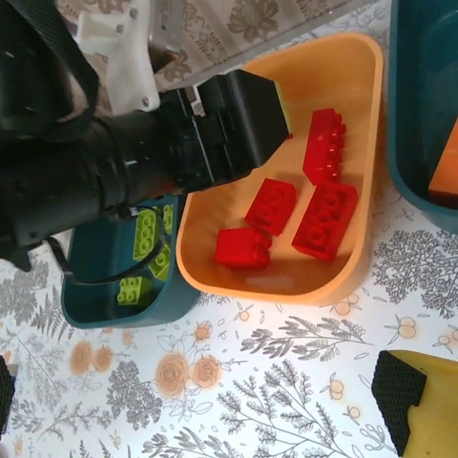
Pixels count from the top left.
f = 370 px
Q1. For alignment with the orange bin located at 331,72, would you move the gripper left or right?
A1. right

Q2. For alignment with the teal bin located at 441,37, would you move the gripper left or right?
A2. right

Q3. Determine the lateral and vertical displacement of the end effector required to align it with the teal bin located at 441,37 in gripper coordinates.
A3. right by 22.7 cm, then up by 8.7 cm

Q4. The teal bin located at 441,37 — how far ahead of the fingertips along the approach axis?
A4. 29.9 cm

